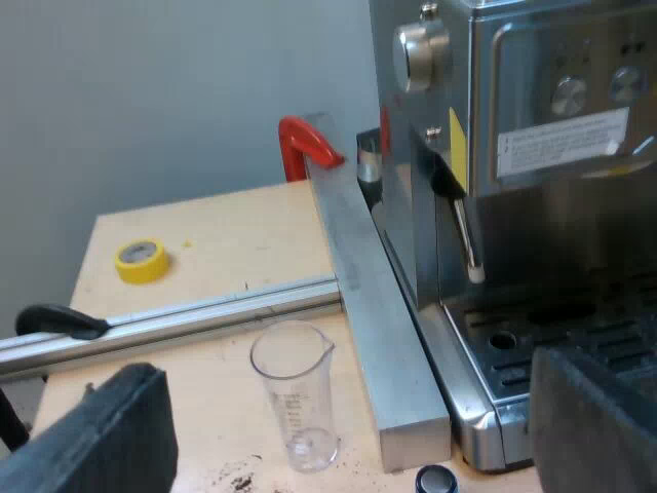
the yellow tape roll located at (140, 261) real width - 56 mm
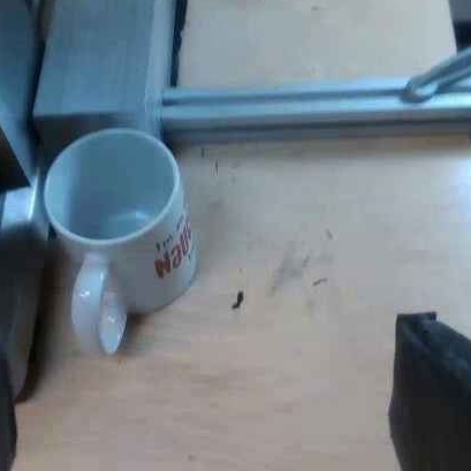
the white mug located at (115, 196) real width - 75 mm
